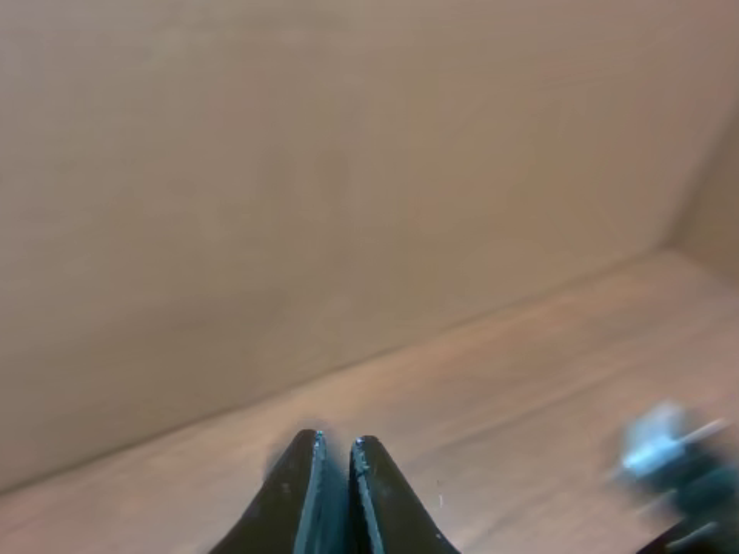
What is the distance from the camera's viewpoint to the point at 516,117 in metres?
0.560

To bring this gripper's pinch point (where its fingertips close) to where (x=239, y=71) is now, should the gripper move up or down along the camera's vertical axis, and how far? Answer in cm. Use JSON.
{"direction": "up", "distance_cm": 19.1}

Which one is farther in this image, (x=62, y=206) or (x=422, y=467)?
(x=422, y=467)

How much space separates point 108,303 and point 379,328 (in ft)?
1.128

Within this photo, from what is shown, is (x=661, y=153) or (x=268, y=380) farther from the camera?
(x=661, y=153)

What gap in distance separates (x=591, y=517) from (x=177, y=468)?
1.509 ft

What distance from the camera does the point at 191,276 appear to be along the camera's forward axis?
46.9 cm

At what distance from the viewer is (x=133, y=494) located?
20.89 inches

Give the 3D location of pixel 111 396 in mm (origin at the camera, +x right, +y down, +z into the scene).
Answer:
(-273, 126, 512)

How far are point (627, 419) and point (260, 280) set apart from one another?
49.3cm

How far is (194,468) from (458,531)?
0.977 feet

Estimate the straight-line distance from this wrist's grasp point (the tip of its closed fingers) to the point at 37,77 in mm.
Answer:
344

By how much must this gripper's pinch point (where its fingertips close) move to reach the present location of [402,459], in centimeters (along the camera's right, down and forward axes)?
(4.4, 18.0, 49.2)

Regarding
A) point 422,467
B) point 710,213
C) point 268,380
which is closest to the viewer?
point 422,467

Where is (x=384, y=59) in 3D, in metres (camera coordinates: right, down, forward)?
(0.012, -0.189, 0.434)

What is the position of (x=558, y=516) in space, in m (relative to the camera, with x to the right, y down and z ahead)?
(0.202, 0.258, 0.546)

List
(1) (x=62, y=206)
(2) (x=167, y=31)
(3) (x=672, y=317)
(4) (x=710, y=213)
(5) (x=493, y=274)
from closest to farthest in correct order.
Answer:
(2) (x=167, y=31) → (1) (x=62, y=206) → (5) (x=493, y=274) → (3) (x=672, y=317) → (4) (x=710, y=213)

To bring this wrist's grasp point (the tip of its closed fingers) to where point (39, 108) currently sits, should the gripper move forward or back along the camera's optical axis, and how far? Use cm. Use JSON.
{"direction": "forward", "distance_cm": 22.8}

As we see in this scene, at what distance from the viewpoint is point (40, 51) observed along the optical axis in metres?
0.305

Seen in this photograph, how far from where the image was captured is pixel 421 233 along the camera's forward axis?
598mm

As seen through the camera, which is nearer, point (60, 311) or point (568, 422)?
point (60, 311)

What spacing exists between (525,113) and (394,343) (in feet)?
1.125

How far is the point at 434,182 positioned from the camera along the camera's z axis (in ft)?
1.832

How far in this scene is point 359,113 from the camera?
455 millimetres

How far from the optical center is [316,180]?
1.564ft

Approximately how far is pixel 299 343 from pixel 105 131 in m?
0.336

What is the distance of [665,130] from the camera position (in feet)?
2.383
